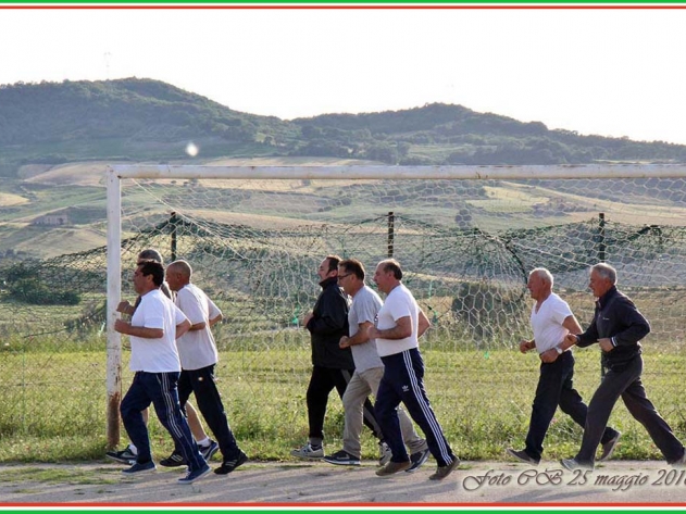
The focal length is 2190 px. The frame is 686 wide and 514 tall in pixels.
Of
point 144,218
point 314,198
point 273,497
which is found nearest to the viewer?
point 273,497

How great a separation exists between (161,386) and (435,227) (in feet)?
18.3

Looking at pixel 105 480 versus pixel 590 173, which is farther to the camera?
pixel 590 173

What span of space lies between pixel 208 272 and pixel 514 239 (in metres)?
3.09

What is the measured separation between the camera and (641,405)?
17767 mm

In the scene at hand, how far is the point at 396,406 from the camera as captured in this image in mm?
17527

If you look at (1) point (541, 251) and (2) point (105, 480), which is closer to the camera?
(2) point (105, 480)

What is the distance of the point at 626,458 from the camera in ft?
63.2

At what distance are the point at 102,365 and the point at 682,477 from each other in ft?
53.7

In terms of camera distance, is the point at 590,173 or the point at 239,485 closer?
the point at 239,485

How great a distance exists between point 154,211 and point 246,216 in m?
16.9

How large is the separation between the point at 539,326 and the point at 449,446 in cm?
170

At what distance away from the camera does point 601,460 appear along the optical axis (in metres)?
19.1

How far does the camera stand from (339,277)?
18.4 metres

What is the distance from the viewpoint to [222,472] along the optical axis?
17761mm

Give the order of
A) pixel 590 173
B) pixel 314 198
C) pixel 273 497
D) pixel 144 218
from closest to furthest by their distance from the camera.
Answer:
pixel 273 497 → pixel 590 173 → pixel 144 218 → pixel 314 198

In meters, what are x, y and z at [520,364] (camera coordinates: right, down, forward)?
(2.09, 1.27, 25.81)

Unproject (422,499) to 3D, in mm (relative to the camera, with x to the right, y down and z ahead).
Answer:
(584, 1784, 16102)

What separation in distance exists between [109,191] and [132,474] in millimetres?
3533

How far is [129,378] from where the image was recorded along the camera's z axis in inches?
1082

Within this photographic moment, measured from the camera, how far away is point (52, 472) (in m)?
18.0

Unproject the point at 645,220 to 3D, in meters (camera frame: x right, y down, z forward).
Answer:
(7.59, -0.93, 54.89)

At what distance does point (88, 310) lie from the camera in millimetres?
23143
